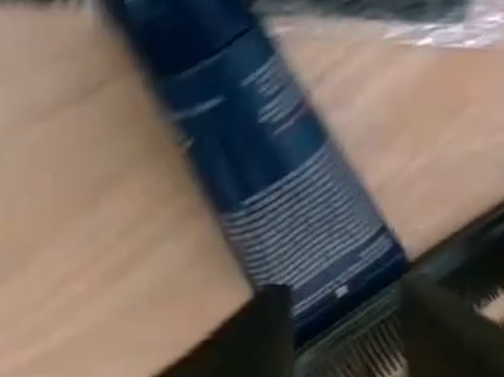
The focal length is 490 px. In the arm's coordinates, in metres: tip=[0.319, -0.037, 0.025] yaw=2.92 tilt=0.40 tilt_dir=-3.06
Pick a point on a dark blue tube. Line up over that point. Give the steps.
Dark blue tube: at (265, 196)
Spot straight below the gripper: (291, 250)
Error right in the image ≈ -0.013 m
Error up in the image ≈ 0.021 m
Image right, in the arm's axes = (cos(yaw), sin(yaw)) = (cos(2.92), sin(2.92)) = (-0.976, 0.220)
Image up, in the arm's axes = (-sin(yaw), cos(yaw)) = (-0.220, -0.976)
Move = error right × image right + error up × image up = -0.013 × (-0.976, 0.220) + 0.021 × (-0.220, -0.976) = (0.008, -0.023) m
Goal = tip + move = (0.319, -0.037) + (0.008, -0.023) = (0.327, -0.060) m
Length of the move = √(0.008² + (-0.023)²) = 0.024 m
Already lined up (within 0.02 m)? 0.024 ≥ 0.02, so no
